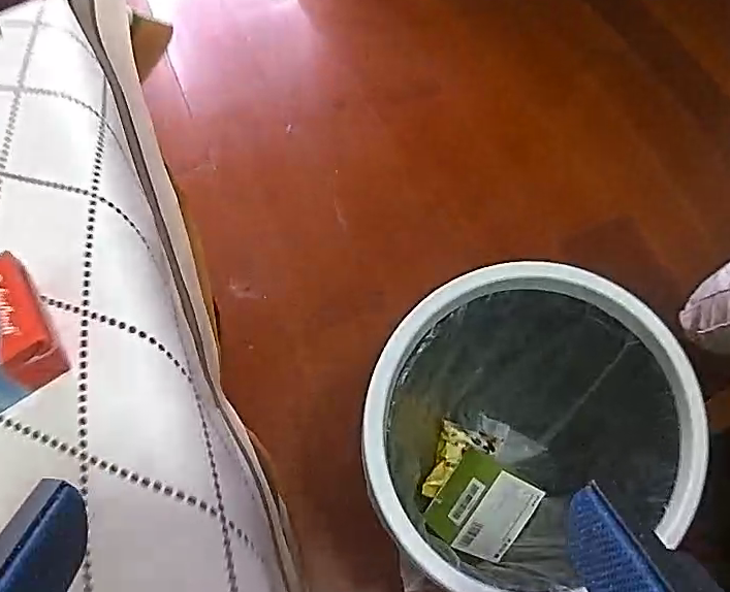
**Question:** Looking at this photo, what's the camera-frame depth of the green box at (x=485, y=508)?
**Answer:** 54.2 cm

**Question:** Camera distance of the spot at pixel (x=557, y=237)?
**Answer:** 78.8 cm

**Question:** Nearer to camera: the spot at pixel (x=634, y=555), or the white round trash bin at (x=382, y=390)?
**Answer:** the spot at pixel (x=634, y=555)

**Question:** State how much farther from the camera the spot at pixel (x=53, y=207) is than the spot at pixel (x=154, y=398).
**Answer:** 3.7 cm

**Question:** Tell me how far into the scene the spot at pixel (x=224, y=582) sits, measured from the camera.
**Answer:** 20.7 cm

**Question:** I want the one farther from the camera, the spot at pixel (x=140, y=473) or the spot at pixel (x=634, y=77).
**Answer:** the spot at pixel (x=634, y=77)

